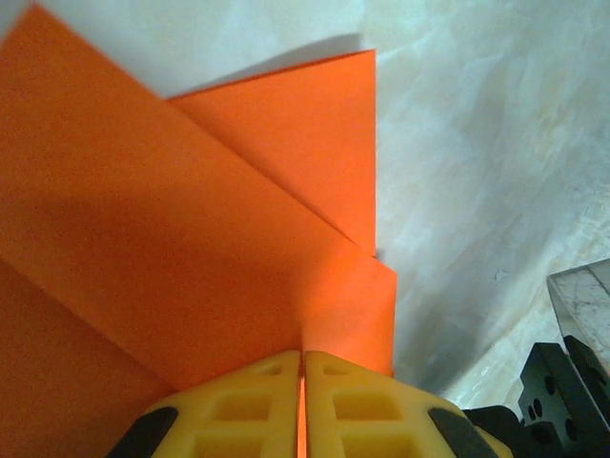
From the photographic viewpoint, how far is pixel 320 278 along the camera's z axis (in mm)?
86

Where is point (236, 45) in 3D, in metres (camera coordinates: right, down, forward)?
(-0.009, -0.029, 0.057)

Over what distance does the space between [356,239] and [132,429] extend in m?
0.060

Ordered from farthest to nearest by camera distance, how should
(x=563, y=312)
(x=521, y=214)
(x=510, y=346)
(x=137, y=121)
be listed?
1. (x=510, y=346)
2. (x=521, y=214)
3. (x=563, y=312)
4. (x=137, y=121)

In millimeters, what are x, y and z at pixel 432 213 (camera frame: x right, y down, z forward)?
(40, -6, 112)

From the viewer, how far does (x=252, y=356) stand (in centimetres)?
8.0

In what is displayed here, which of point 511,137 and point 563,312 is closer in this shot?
point 563,312

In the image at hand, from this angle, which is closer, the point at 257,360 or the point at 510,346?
the point at 257,360

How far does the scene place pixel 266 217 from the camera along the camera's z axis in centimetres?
7.0

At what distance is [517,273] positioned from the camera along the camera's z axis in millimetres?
186

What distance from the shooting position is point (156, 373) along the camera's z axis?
0.217 ft

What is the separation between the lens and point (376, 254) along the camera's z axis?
10.1 cm

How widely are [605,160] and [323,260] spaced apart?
0.229 meters

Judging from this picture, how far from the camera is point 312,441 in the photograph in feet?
0.187

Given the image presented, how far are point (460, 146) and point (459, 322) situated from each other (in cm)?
8.3

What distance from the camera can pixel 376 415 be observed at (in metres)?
0.072

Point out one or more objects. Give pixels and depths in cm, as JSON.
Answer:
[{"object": "orange paper sheet", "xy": [192, 239], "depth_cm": 6.2}]

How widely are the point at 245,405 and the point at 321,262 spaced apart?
33 millimetres
